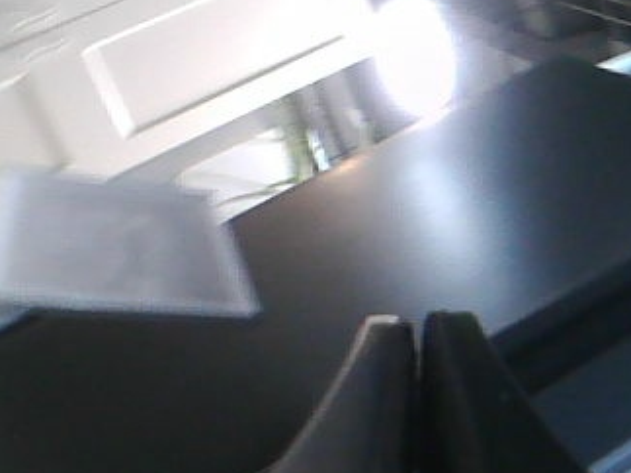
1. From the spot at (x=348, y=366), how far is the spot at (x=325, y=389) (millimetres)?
approx. 613mm
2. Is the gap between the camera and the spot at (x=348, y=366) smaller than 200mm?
yes
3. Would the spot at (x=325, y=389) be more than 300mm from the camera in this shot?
yes
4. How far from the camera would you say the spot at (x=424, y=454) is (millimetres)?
approx. 102mm
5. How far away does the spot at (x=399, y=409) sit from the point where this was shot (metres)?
approx. 0.094m
